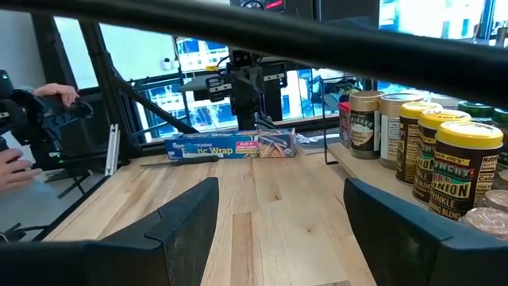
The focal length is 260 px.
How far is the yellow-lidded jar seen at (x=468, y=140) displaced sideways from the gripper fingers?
17.6 centimetres right

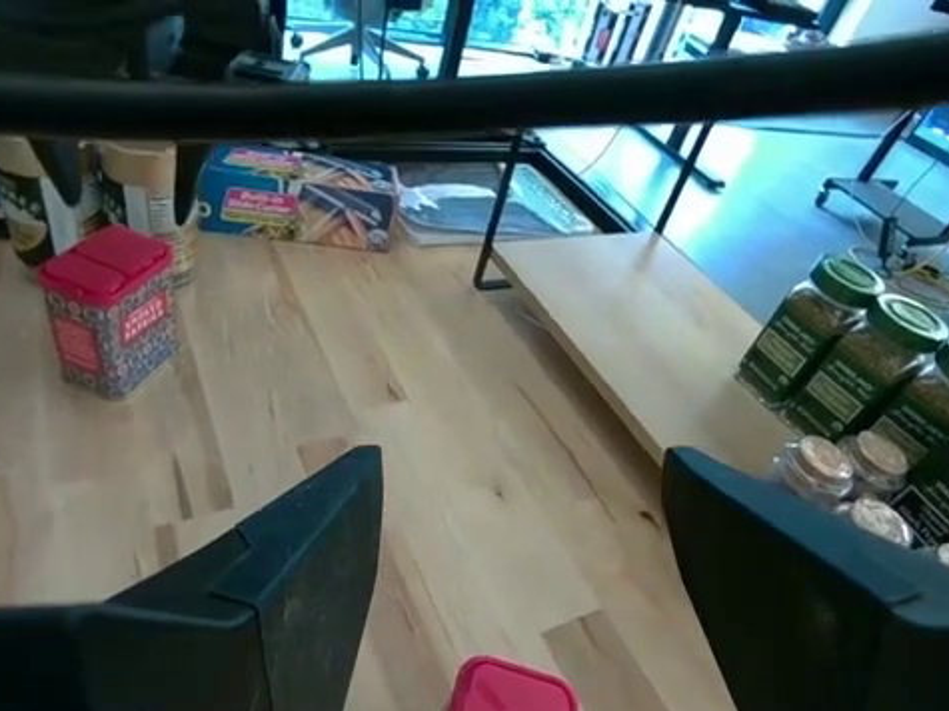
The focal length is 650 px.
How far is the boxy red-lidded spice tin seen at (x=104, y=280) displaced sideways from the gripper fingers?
21.1 centimetres left

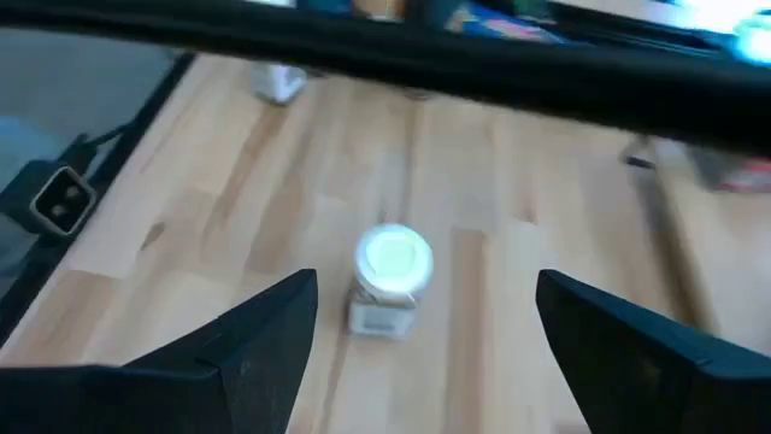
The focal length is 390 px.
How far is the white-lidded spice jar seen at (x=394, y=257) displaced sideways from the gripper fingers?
1.0 centimetres left

